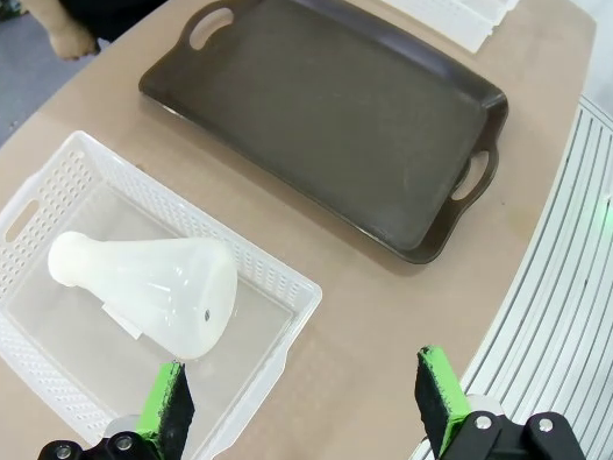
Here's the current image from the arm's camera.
What's the distance from my viewpoint to the dark brown tray at (x=320, y=114)? Use millimeters. Answer: 481
What's the distance from my viewpoint to pixel (x=384, y=376)? Use millimeters. Answer: 386
What's the distance from my viewpoint to the frosted white flask at (x=150, y=295)? Use millimeters. Answer: 311
What's the distance from my viewpoint to pixel (x=328, y=199)? Use millimeters. Answer: 442
What's the distance from my viewpoint to pixel (x=607, y=149)? Use millimeters. Answer: 707
